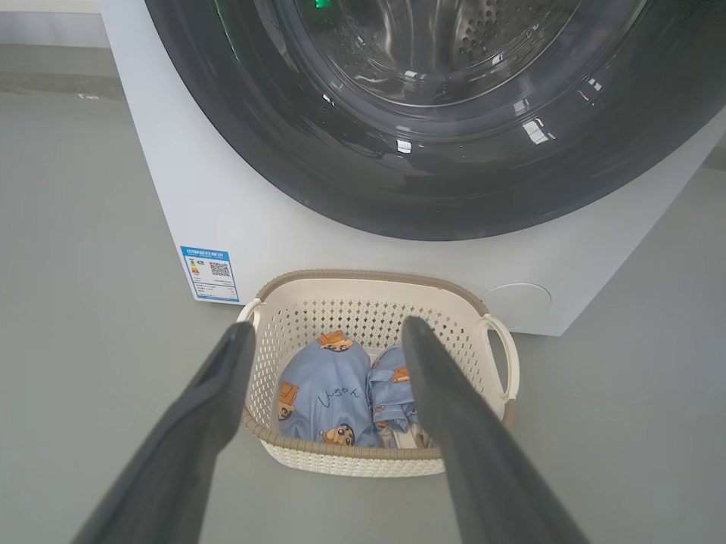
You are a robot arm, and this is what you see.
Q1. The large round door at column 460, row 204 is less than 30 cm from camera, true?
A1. No.

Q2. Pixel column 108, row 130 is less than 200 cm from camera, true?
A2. Yes.

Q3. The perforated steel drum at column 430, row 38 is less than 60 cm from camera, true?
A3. Yes.

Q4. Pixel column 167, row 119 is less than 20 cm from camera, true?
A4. No.

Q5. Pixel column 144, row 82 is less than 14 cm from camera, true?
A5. No.

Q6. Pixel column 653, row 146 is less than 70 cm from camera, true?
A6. Yes.

